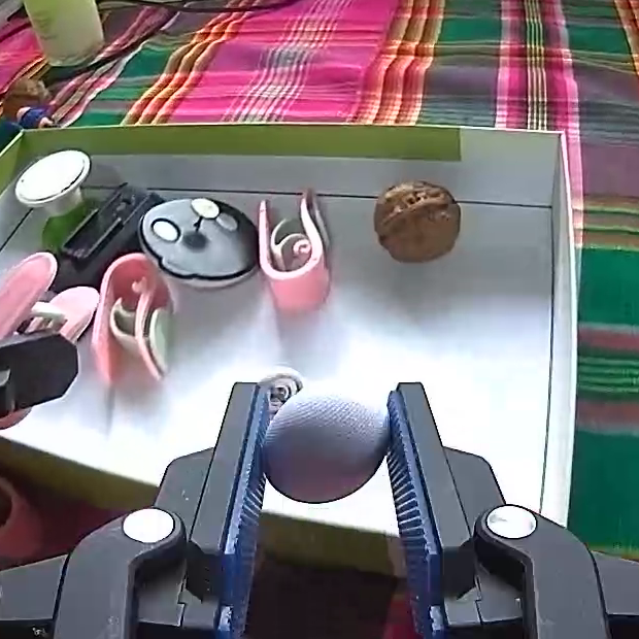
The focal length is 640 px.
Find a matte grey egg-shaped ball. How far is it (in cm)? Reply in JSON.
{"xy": [327, 443], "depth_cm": 10.7}
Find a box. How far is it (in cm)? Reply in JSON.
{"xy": [481, 323], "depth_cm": 19.9}
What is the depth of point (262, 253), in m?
0.213
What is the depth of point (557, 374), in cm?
17.4
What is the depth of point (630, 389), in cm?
17.2
